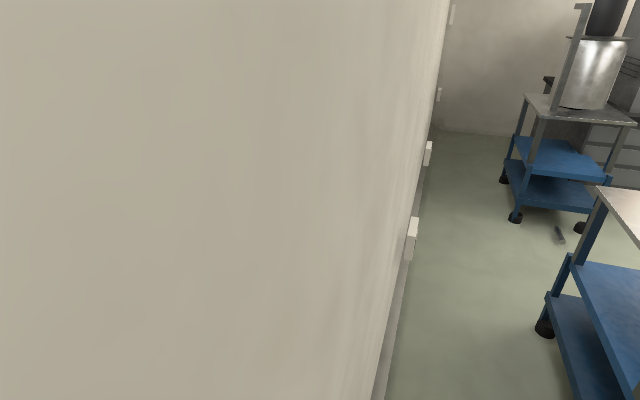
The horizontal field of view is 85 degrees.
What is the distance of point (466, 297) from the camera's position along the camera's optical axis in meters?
2.35

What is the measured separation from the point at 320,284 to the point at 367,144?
0.707ft

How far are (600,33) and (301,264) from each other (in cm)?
339.4

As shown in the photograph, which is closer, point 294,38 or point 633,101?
point 294,38

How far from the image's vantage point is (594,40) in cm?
256.4

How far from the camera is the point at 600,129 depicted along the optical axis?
3.05 m

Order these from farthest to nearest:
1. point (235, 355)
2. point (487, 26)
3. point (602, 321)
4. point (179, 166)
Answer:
point (487, 26) > point (602, 321) > point (235, 355) > point (179, 166)

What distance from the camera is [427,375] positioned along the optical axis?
6.066 ft

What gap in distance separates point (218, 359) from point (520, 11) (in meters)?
5.65

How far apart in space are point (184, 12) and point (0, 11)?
0.06 m

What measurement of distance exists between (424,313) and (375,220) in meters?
1.74

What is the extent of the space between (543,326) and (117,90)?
2.50 metres

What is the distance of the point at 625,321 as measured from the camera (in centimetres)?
149.6

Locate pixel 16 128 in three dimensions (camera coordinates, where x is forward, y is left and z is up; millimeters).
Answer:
(75, 65, 15)

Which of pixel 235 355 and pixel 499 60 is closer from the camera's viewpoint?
pixel 235 355

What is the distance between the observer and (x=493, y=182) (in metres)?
3.88

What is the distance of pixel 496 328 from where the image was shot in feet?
6.96

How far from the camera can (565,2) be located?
14.213ft

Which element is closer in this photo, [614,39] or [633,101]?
[614,39]

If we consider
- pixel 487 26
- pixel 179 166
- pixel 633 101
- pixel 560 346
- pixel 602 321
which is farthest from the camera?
pixel 487 26

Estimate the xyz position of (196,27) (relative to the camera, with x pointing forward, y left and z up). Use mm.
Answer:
(122, 43, 60)

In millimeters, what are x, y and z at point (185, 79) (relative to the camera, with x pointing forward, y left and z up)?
(121, 46, 42)

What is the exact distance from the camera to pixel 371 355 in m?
1.24
